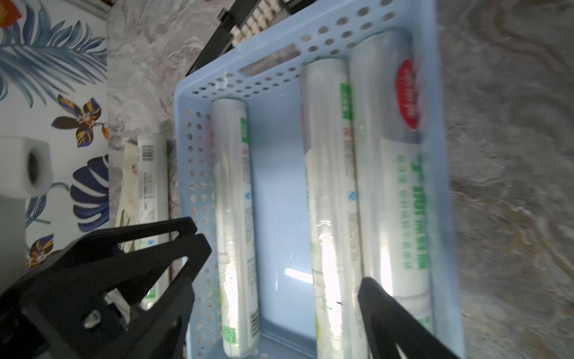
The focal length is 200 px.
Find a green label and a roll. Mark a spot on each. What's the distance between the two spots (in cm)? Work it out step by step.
Green label: at (244, 120), depth ≈ 26.0 cm
Roll: at (326, 91), depth ≈ 17.7 cm
Offset in the image plane ≈ 8.7 cm
Depth offset = 26.0 - 17.7 = 8.3 cm
Straight-line distance = √(offset in the image plane² + depth offset²) = √(8.7² + 8.3²) = 12.0 cm
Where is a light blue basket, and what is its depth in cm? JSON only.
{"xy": [349, 19], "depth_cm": 14.4}
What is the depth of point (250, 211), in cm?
25.8
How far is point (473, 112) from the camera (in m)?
0.163
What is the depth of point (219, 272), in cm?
26.2
